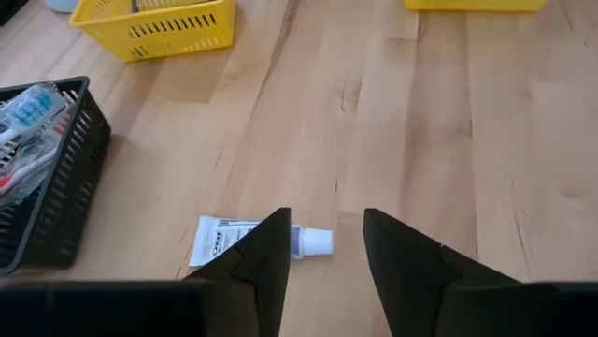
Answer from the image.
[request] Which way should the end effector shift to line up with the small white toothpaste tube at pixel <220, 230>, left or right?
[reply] left
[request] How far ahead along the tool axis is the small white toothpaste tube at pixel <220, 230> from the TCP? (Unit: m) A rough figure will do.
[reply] roughly 0.09 m
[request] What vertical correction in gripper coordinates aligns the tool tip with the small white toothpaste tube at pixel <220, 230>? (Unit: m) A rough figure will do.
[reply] down: 0.06 m
